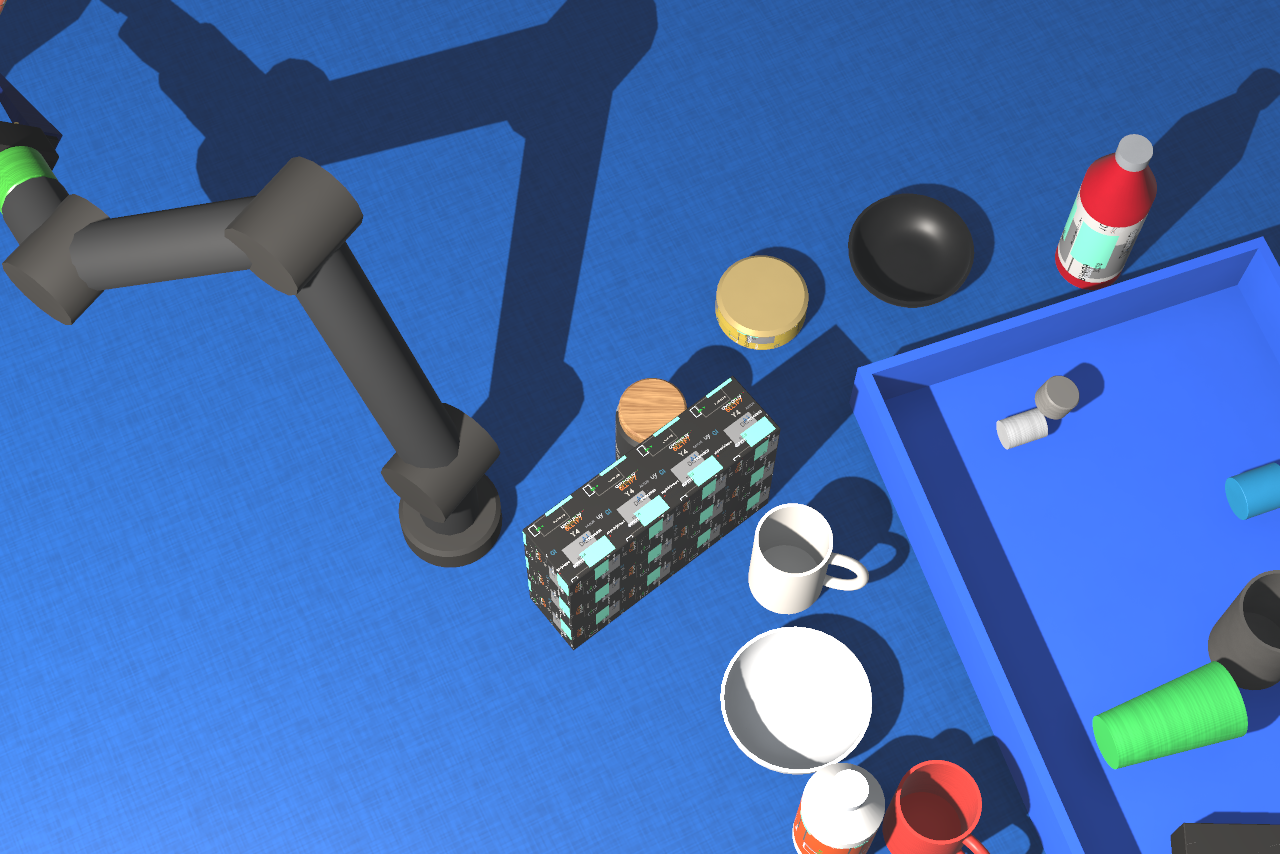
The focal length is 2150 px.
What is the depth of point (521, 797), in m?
1.821
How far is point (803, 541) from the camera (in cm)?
189.2
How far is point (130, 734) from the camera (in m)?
1.840
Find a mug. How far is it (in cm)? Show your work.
Position in the image: (796, 551)
Edges: (780, 505), (816, 599)
Size in the image = sqrt((816 - 780)**2 + (599 - 505)**2) = 101 px
Real size ~ 9.1 cm
Distance = focal length * real size / size in the image = 2150 * 9.1 / 101 = 193.7 cm
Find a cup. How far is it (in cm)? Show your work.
Position in the image: (1173, 718)
Edges: (1102, 754), (1239, 693)
Size in the image = sqrt((1239 - 1102)**2 + (754 - 693)**2) = 150 px
Real size ~ 12.4 cm
Distance = focal length * real size / size in the image = 2150 * 12.4 / 150 = 177.7 cm
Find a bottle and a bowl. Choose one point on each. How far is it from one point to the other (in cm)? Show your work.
Bottle: at (838, 811), depth ~ 168.3 cm
Bowl: at (796, 700), depth ~ 185.4 cm
Difference in the image plane ~ 6.8 cm
Depth difference = 185.4 - 168.3 = 17.1 cm
Straight-line distance = sqrt(difference in the image plane**2 + depth difference**2) = sqrt(6.8**2 + 17.1**2) = 18.4 cm
